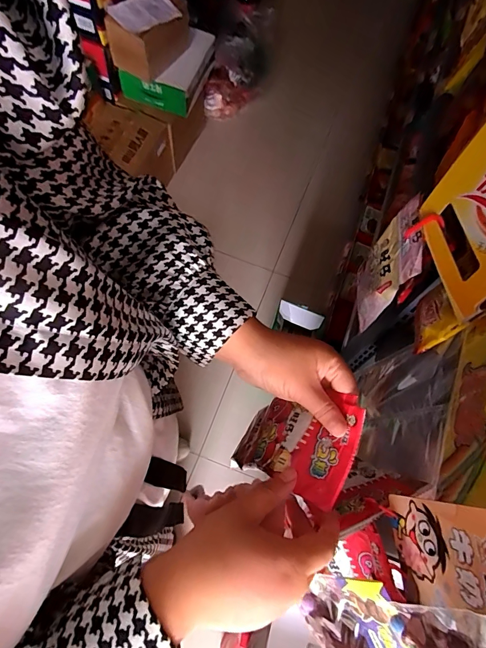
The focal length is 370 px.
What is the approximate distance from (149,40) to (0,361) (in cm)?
159.4

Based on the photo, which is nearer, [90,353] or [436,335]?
[90,353]

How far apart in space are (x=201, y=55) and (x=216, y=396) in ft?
4.303

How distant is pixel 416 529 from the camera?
262mm

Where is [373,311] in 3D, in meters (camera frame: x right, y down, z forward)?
(0.166, -0.014, 0.463)

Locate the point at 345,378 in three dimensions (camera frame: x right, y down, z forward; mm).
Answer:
(92, 50, 324)

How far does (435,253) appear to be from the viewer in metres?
0.377

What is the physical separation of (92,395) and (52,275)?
7.1cm

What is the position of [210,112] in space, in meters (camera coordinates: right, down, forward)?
(-0.163, -1.060, 1.915)

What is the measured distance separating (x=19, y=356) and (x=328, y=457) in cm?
24.6

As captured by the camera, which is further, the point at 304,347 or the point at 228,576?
the point at 304,347

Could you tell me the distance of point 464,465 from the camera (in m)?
0.275

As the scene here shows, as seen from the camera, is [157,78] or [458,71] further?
[157,78]

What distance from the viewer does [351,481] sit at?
36.0cm

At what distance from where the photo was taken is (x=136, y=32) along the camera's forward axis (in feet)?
4.456

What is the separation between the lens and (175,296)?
13.05 inches

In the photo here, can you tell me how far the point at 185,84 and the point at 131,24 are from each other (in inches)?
9.57

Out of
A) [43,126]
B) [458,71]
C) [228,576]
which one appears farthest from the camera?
[458,71]

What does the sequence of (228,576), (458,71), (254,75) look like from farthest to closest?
1. (254,75)
2. (458,71)
3. (228,576)

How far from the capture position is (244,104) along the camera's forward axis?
1935 millimetres

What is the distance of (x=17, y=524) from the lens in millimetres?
179

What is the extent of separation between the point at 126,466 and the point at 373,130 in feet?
6.509

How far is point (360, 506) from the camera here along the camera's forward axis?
1.059 feet
